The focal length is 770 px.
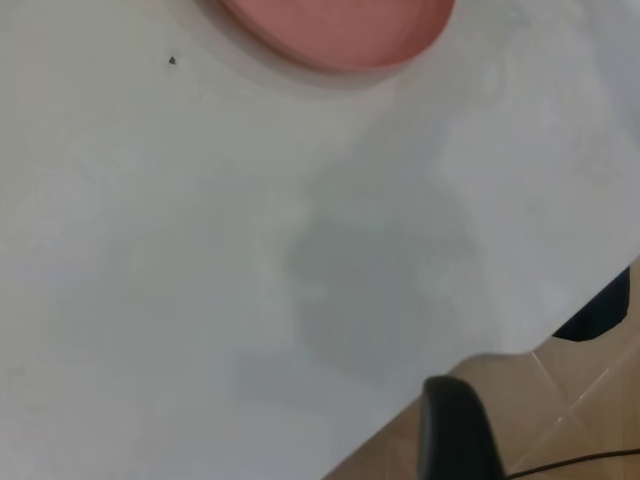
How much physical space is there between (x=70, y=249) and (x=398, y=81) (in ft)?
0.735

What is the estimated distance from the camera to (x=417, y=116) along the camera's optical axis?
0.468 m

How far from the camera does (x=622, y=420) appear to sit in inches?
57.51

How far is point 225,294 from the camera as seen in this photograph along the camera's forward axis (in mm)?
377

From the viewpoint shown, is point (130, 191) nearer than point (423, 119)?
Yes

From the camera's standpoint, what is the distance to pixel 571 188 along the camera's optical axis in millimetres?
512

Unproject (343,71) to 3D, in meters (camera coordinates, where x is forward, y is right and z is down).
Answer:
(0.439, 0.013, -0.095)

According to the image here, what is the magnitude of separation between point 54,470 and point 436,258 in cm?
23.0

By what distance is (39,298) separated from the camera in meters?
0.338

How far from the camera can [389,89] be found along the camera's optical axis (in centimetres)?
46.4

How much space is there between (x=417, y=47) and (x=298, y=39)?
0.077 meters

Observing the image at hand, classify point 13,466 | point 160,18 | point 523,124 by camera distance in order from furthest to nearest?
point 523,124, point 160,18, point 13,466

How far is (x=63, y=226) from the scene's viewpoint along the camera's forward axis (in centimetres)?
35.0

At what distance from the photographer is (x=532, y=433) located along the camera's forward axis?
135.5cm

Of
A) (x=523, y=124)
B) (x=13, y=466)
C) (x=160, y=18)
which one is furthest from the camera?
(x=523, y=124)

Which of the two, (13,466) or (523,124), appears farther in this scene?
(523,124)

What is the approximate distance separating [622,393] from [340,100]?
4.052ft

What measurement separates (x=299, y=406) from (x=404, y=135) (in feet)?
0.575

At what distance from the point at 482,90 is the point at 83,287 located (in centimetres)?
28.7

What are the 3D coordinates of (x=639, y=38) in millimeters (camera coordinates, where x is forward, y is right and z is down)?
(603, 242, -153)

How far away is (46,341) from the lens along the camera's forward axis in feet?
1.100

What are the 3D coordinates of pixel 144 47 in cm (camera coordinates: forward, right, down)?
(38.8, -8.8, -9.6)

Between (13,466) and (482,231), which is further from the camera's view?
(482,231)
